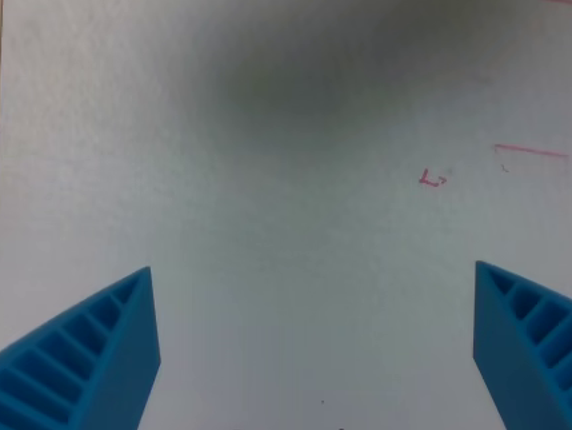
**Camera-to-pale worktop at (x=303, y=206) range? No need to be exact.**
approx. 38 cm

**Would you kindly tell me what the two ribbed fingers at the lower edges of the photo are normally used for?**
Gripping and picking up objects.

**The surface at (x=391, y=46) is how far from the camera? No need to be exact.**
approx. 35 cm

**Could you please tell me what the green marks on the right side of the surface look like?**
The marks are actually red, and they look like a thin line and a few small scribbles.

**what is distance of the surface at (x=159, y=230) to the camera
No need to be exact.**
approx. 38 cm

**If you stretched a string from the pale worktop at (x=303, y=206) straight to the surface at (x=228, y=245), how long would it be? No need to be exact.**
approx. 4 cm

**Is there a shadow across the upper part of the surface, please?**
Yes, a dark, soft-edged shadow falls across the upper part of the surface.

